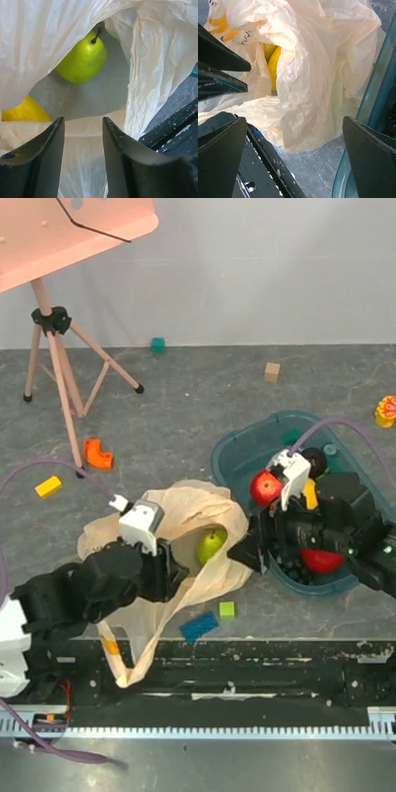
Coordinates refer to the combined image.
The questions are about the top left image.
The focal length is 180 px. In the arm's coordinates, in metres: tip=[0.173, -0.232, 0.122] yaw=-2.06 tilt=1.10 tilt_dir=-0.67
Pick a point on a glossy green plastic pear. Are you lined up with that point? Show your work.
Glossy green plastic pear: at (83, 62)
Going straight down, the gripper lands at: (58, 126)
Error right in the image ≈ 0.014 m
Error up in the image ≈ 0.070 m
Image right, in the arm's axes = (cos(yaw), sin(yaw)) = (cos(-2.06), sin(-2.06)) = (-0.470, -0.883)
Image up, in the arm's axes = (-sin(yaw), cos(yaw)) = (0.883, -0.470)
Move = error right × image right + error up × image up = 0.014 × (-0.470, -0.883) + 0.070 × (0.883, -0.470) = (0.055, -0.045) m
Target = tip + move = (0.173, -0.232) + (0.055, -0.045) = (0.228, -0.277) m
Length of the move = √(0.055² + (-0.045)²) = 0.071 m
Lined up (within 0.02 m)? 0.071 ≥ 0.02, so no
